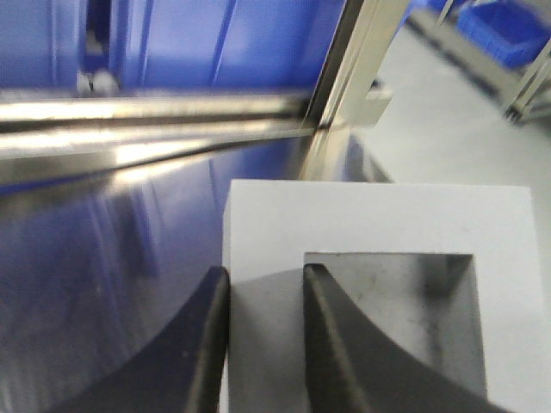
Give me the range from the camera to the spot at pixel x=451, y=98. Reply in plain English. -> From where the picture was taken, the spot at pixel x=451, y=98 is about 2314 millimetres away.
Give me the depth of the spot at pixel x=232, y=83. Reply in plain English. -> In this image, the depth of the spot at pixel x=232, y=83 is roughly 600 millimetres.
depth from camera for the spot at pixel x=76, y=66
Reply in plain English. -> The depth of the spot at pixel x=76, y=66 is 483 millimetres.
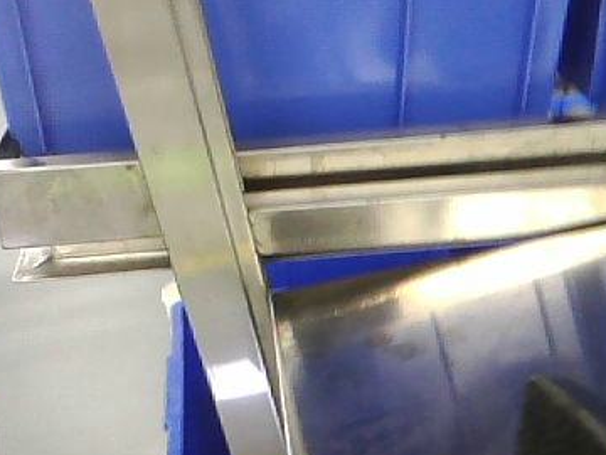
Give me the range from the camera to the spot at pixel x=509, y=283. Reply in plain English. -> From where the picture was taken, the spot at pixel x=509, y=283 is about 600 millimetres away.
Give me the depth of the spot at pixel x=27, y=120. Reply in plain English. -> In this image, the depth of the spot at pixel x=27, y=120 is roughly 650 millimetres.
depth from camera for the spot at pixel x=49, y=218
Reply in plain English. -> The depth of the spot at pixel x=49, y=218 is 633 millimetres.
